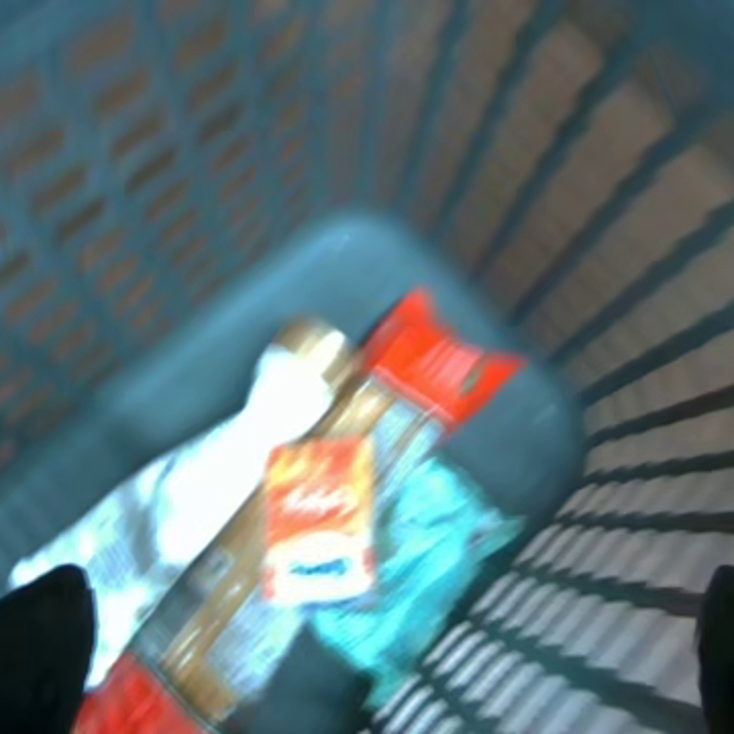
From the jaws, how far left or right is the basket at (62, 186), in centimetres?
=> left 11.9 cm
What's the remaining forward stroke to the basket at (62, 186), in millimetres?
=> 173 mm
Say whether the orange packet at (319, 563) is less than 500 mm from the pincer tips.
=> yes
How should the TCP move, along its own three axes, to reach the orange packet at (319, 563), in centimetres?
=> left 3.5 cm, down 15.8 cm, forward 18.1 cm
